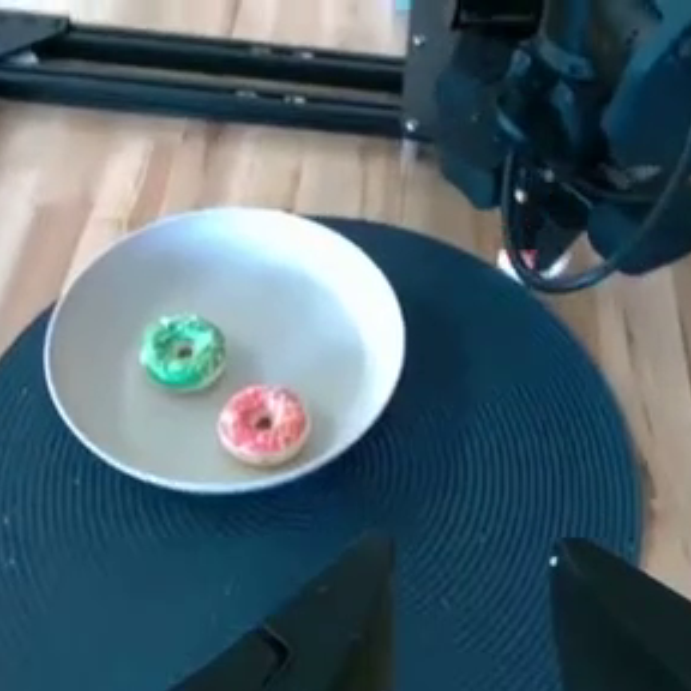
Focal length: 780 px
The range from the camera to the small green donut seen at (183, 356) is 43.9 centimeters.
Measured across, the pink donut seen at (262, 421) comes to 4.9 centimeters.
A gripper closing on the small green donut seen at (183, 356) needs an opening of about 4.6 centimeters.
